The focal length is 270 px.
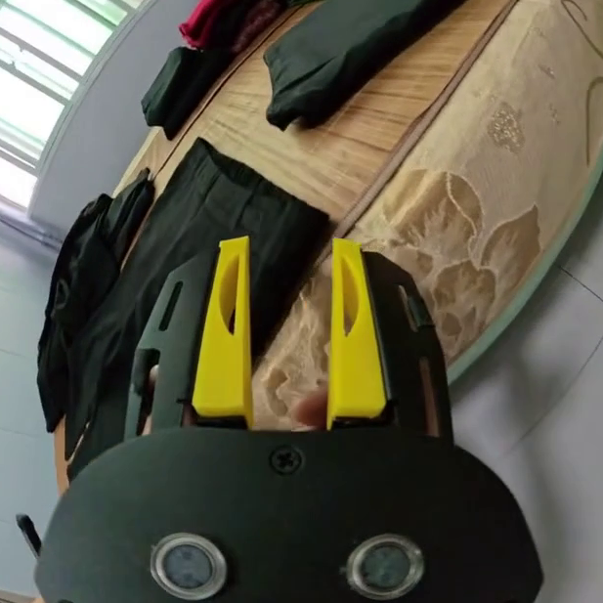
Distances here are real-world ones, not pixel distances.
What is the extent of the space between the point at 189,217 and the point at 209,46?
0.627 meters

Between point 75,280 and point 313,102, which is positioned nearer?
point 313,102

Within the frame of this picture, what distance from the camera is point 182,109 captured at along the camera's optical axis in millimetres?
595

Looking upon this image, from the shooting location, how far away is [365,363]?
0.074 m

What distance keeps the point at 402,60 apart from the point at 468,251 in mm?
194

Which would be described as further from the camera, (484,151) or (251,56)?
(251,56)

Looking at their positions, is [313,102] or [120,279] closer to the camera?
[313,102]

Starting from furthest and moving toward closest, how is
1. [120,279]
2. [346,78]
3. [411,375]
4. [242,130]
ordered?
1. [120,279]
2. [242,130]
3. [346,78]
4. [411,375]

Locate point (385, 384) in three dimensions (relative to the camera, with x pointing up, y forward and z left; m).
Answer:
(-0.022, 0.069, -0.022)

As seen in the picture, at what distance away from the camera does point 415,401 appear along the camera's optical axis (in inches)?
2.62

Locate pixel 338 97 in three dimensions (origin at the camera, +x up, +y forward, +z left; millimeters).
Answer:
(194, 211, -38)

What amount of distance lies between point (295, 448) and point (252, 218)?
0.684ft

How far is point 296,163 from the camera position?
239mm

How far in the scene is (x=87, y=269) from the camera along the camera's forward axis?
0.549 meters

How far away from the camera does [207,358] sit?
72 mm

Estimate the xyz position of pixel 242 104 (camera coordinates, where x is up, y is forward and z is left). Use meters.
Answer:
(0.349, 0.393, 0.105)

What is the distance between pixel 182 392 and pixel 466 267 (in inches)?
6.87

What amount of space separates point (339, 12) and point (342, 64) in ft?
0.639

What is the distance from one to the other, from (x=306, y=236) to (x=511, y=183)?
148 millimetres

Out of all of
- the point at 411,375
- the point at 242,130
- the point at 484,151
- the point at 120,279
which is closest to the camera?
the point at 411,375

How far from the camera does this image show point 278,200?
21.5cm

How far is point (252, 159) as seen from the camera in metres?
0.302

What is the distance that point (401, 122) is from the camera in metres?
0.168
